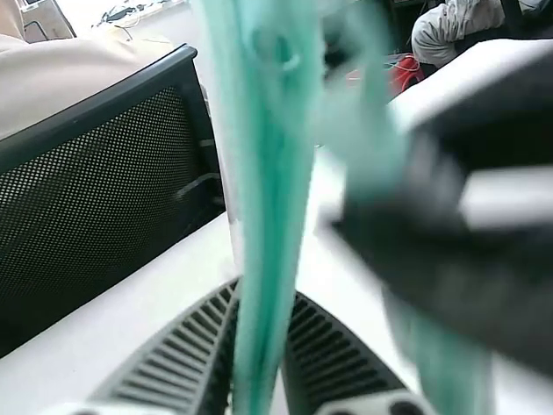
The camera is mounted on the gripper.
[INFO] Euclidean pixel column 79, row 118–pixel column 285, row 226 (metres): 0.369
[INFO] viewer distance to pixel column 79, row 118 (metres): 0.385
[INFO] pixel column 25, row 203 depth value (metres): 0.382
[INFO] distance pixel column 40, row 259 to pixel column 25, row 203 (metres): 0.067
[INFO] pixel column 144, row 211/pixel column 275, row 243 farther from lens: pixel column 144, row 211
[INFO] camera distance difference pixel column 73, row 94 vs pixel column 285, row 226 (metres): 0.342
